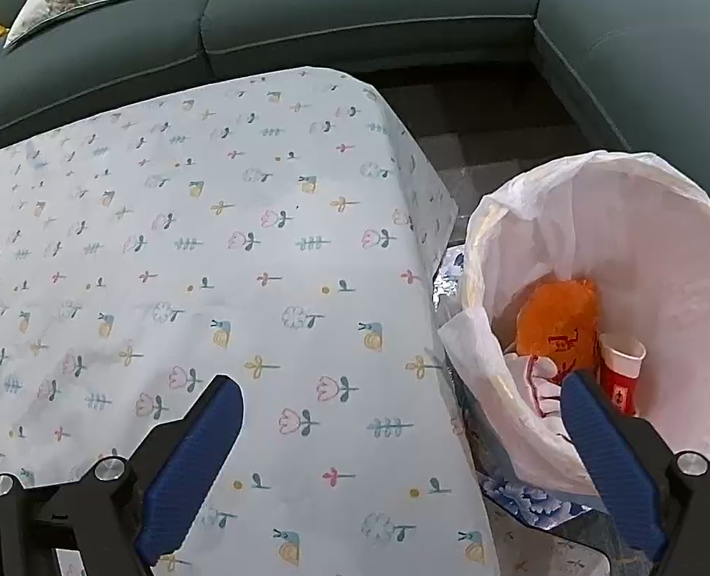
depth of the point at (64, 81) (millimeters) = 706
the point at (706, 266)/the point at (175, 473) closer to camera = point at (175, 473)
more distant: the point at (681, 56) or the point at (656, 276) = point at (681, 56)
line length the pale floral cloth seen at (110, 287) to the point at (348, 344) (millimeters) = 191
